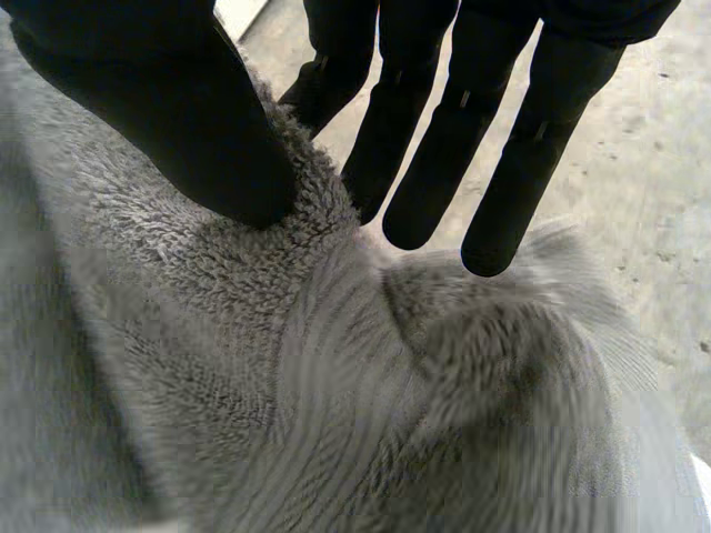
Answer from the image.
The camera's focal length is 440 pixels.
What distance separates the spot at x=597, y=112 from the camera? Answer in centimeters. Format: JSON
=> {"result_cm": 63.7}
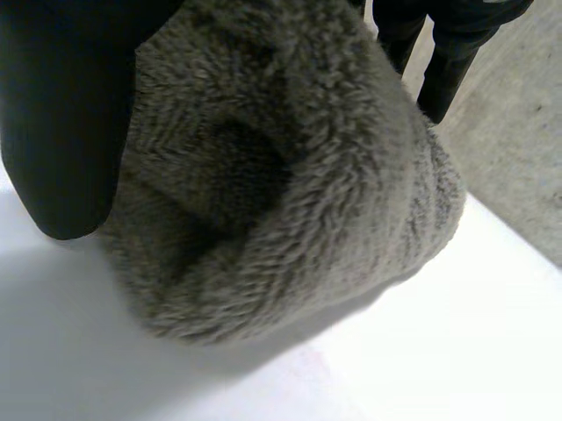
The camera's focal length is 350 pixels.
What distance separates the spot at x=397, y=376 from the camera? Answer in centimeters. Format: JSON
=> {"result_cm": 30.1}
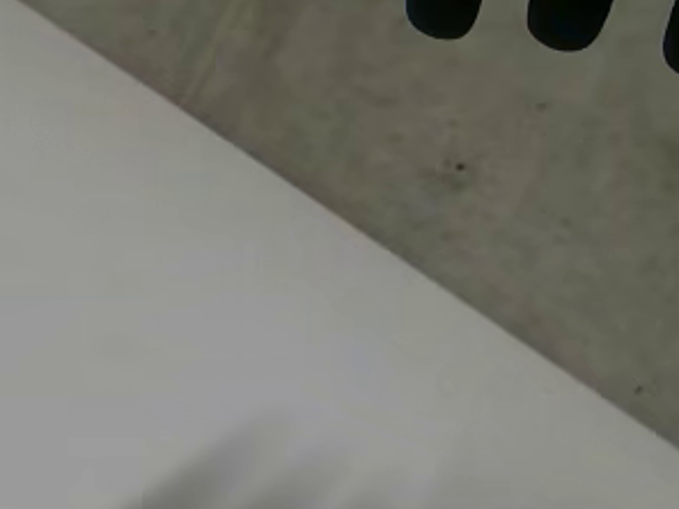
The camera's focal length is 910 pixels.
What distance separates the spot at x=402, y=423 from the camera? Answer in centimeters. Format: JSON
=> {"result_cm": 41.7}
